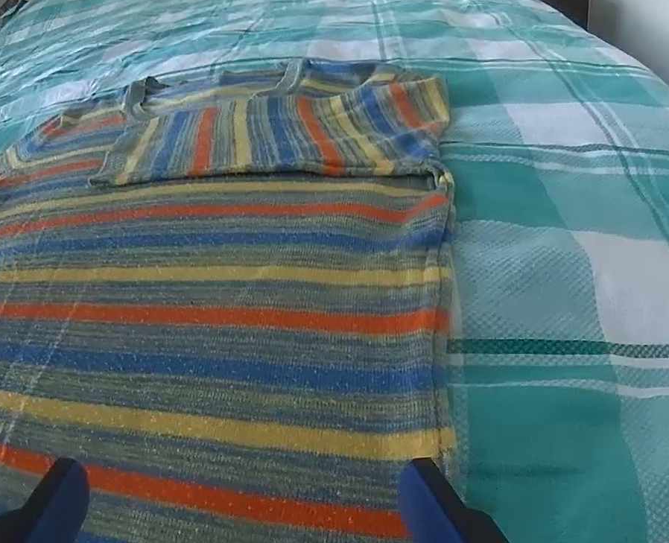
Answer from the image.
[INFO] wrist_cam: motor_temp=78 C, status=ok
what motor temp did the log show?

The log showed a motor temp of 78 C.

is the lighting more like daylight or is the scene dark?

daylight, fairly soft

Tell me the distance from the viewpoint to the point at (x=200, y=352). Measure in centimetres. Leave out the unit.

18.1

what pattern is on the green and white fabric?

plaid checks

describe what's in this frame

A multicolored striped knit top with a sleeve folded across it lies on a green and white bed cover, with two dark blue gripper tips at the bottom edge.

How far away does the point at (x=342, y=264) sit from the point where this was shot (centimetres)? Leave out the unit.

21.4

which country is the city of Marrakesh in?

Morocco

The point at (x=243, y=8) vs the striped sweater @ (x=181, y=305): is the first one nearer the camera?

no

